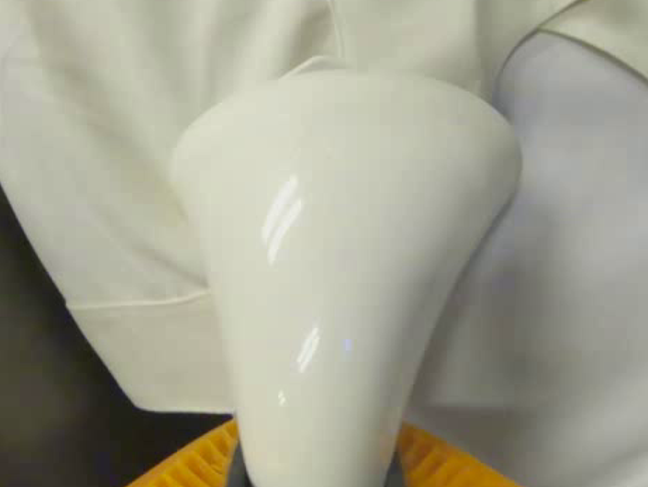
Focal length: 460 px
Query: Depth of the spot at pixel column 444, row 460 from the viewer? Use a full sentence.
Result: The spot at pixel column 444, row 460 has a depth from the camera of 4.3 in.
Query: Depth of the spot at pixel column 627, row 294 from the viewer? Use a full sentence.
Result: The spot at pixel column 627, row 294 has a depth from the camera of 5.7 in.
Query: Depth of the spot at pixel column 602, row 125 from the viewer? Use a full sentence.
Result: The spot at pixel column 602, row 125 has a depth from the camera of 5.1 in.
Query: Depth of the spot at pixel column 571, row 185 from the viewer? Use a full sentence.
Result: The spot at pixel column 571, row 185 has a depth from the camera of 5.5 in.
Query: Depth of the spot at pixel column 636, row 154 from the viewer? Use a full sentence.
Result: The spot at pixel column 636, row 154 has a depth from the camera of 5.2 in.
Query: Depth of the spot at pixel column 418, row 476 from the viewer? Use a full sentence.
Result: The spot at pixel column 418, row 476 has a depth from the camera of 4.0 in.
